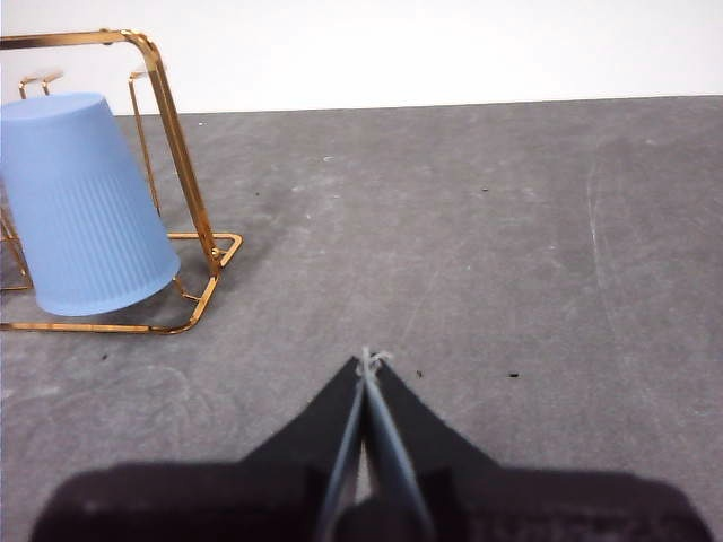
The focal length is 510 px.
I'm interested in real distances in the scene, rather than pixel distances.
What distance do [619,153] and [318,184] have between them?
31.7 centimetres

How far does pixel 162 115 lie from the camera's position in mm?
311

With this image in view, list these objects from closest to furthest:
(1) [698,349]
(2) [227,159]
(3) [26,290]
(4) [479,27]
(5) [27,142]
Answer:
(5) [27,142] < (1) [698,349] < (3) [26,290] < (2) [227,159] < (4) [479,27]

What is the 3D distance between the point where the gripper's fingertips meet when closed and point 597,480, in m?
0.081

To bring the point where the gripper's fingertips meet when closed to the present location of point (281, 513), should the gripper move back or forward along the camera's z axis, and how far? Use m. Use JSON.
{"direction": "back", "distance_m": 0.081}

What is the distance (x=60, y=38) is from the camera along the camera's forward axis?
290 millimetres

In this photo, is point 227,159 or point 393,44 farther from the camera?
point 393,44

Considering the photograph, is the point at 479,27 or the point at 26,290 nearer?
the point at 26,290

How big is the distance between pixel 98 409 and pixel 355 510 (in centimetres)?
24.8

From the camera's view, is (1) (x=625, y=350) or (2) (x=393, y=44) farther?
(2) (x=393, y=44)

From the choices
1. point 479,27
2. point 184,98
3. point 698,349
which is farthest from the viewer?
point 184,98

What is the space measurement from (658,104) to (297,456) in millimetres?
737

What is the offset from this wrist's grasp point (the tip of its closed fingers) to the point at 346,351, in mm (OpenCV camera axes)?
(-15, 25, 177)

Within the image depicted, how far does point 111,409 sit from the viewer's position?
28.2cm

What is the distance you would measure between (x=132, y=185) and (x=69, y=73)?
23.57 inches

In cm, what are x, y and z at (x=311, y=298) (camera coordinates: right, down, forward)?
(-4.2, 2.1, 35.8)

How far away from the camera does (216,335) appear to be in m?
0.330

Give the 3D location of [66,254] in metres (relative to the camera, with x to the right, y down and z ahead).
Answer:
(-0.163, -0.008, 0.274)

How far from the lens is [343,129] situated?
663mm

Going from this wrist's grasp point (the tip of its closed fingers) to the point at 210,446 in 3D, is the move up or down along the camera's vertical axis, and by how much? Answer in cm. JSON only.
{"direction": "down", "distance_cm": 6.4}

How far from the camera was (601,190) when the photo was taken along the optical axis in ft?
1.537

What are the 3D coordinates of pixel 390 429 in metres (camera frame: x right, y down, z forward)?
(0.004, 0.029, 0.091)

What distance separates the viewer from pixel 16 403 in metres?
0.289

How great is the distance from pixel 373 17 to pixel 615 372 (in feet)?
1.861

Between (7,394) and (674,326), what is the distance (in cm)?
39.7

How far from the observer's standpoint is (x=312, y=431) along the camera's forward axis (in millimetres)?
88

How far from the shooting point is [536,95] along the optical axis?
0.711 metres
